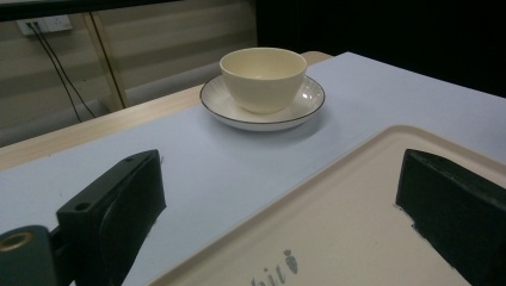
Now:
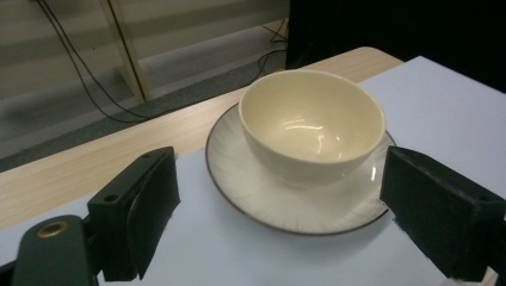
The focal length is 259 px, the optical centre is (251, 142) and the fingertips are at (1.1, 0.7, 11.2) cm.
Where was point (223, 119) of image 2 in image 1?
[210, 83]
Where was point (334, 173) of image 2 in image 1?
[286, 92]
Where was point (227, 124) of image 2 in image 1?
[212, 86]
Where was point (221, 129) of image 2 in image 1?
[209, 89]
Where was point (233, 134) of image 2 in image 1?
[216, 93]
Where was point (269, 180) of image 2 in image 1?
[244, 114]
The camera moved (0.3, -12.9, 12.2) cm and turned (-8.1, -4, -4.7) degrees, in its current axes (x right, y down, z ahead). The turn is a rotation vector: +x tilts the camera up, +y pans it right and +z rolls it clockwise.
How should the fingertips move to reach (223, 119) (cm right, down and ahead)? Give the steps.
Match in image 1: (210, 83)
Lens distortion: small
With the camera's turn undone = (210, 83) rotated by (8.1, 4, 4.7) degrees = (234, 41)
Parallax in y = 41 - 119 = -78 px
Pixels from centre = 41 - 142 = -101 px
Depth = (focal length × move down - pixels from centre × move ahead) / parallax = (259 × (-12.9) - (-101) × 12.2) / (-78) = (-3341.1 - (-1232.2)) / (-78) = -2108.9 / (-78) = 27.0 cm
Right of the camera = (x - centre x) × depth / focal length = (223 - 251) × 27.0 / 259 = -2.9 cm
Down from the camera = (y - centre y) × depth / focal length = (119 - 142) × 27.0 / 259 = -2.4 cm
Offset = (right, down, depth) - fingertips = (-2.9, -2.4, 27.0) - (1.1, 0.7, 11.2) = (-4.0, -3.1, 15.8) cm
If I closed now, would that point be between the fingertips? no
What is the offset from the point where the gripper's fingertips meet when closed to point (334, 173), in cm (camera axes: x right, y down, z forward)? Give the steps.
Match in image 1: (286, 92)
Lens distortion: small
With the camera's turn undone = (286, 92) rotated by (8.1, 4, 4.7) degrees = (312, 56)
Parallax in y = 56 - 173 = -117 px
Pixels from centre = 56 - 142 = -86 px
Depth = (focal length × move down - pixels from centre × move ahead) / parallax = (259 × (-12.9) - (-86) × 12.2) / (-117) = (-3341.1 - (-1049.2)) / (-117) = -2291.9 / (-117) = 19.6 cm
Right of the camera = (x - centre x) × depth / focal length = (334 - 251) × 19.6 / 259 = 6.3 cm
Down from the camera = (y - centre y) × depth / focal length = (173 - 142) × 19.6 / 259 = 2.3 cm
Offset = (right, down, depth) - fingertips = (6.3, 2.3, 19.6) - (1.1, 0.7, 11.2) = (5.2, 1.6, 8.4) cm
If I closed now, would that point be between the fingertips? no
